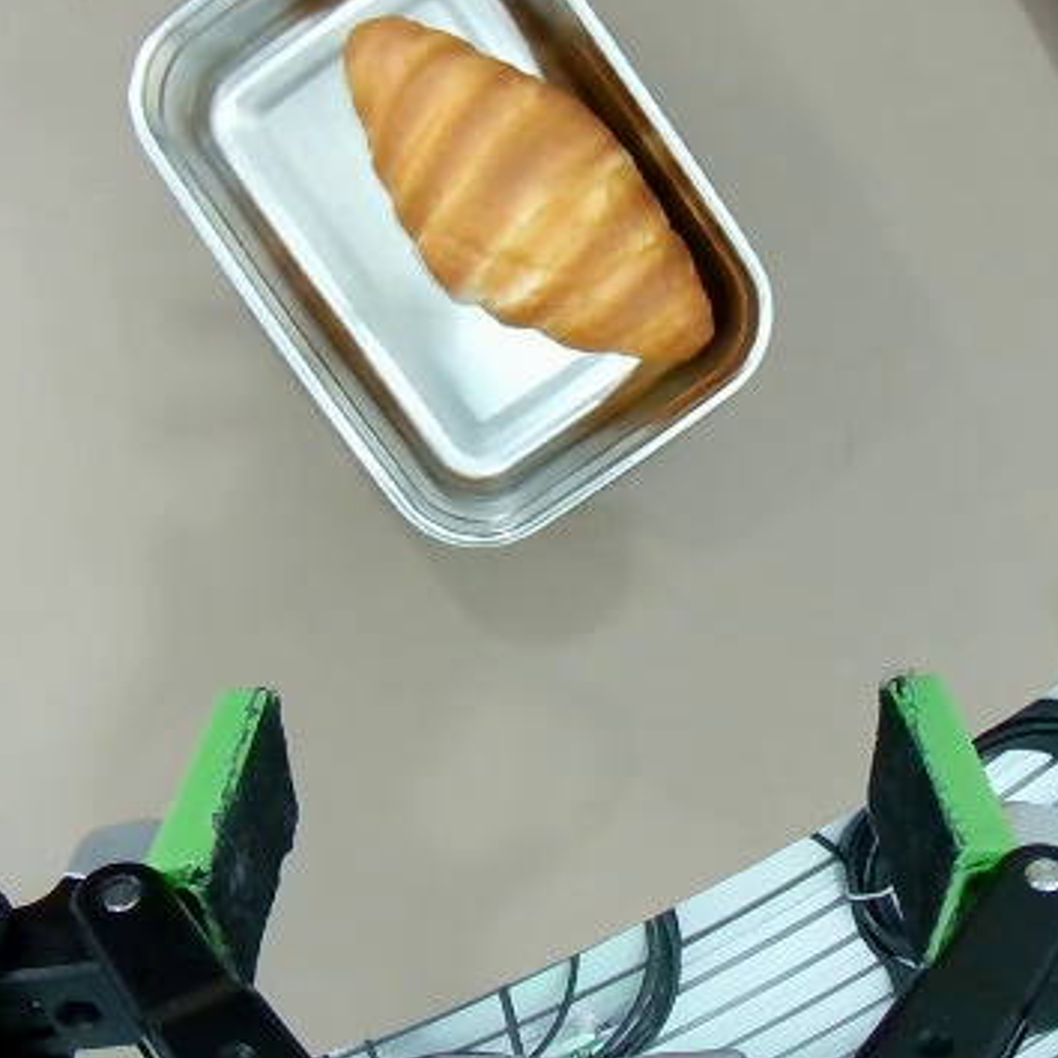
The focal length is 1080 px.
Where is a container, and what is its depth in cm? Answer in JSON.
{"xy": [482, 425], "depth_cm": 36.5}
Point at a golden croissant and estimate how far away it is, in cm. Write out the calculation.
Pixel: (524, 201)
Edges: (412, 21), (615, 352)
Span in pixels = √((615 − 412)² + (352 − 21)²) = 388 px
True span ≈ 12.2 cm
Depth = focal length × true span ÷ span in pixels = 1080 × 12.2 ÷ 388 = 34.0 cm
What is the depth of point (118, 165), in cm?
34.7
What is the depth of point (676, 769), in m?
0.39
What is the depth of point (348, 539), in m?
0.37
